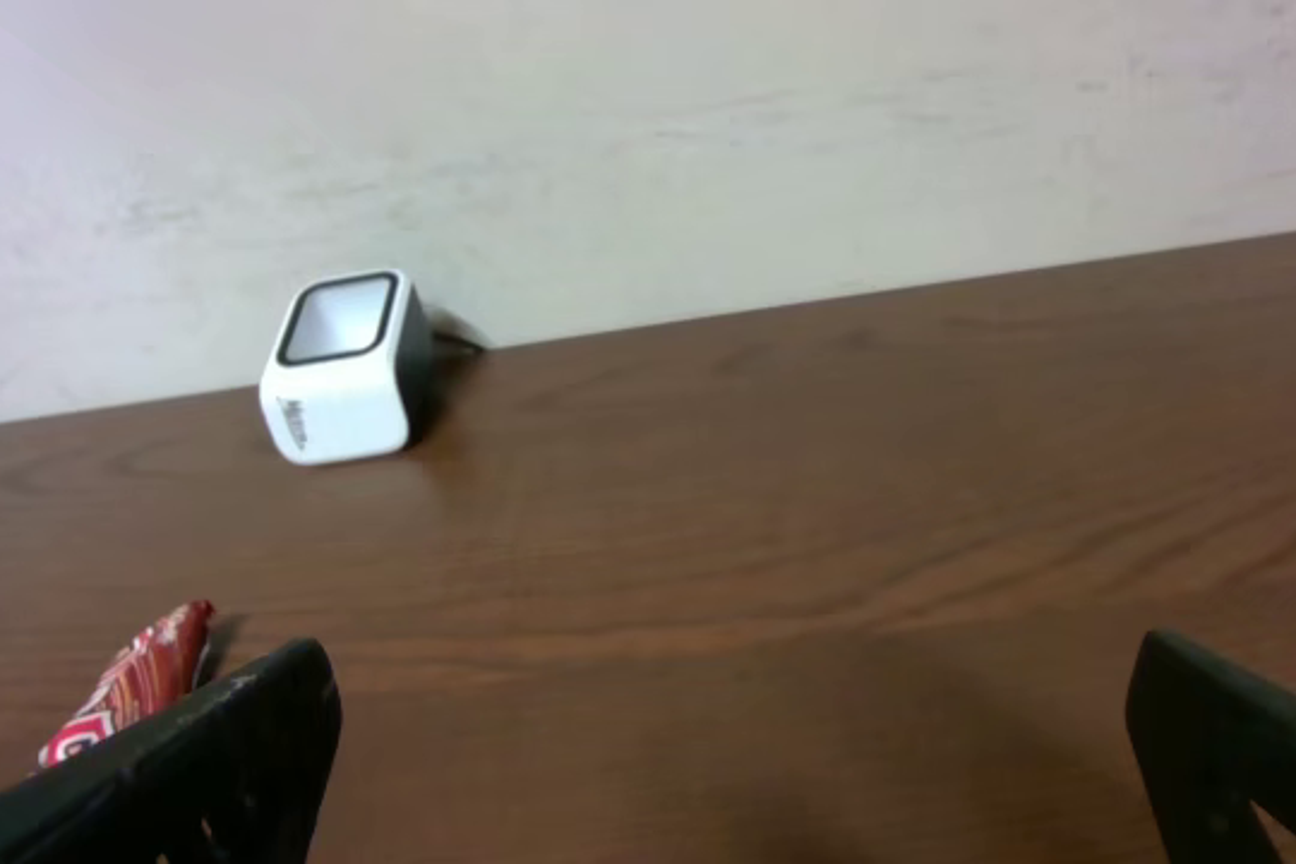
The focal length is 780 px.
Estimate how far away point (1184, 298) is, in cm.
51.3
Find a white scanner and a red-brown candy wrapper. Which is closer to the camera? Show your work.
White scanner: at (342, 366), depth ≈ 47.5 cm
Red-brown candy wrapper: at (133, 687), depth ≈ 31.8 cm
Compare the depths: 31.8 < 47.5
Closer to the camera: red-brown candy wrapper
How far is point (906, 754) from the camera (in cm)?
26.2
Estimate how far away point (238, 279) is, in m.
0.588
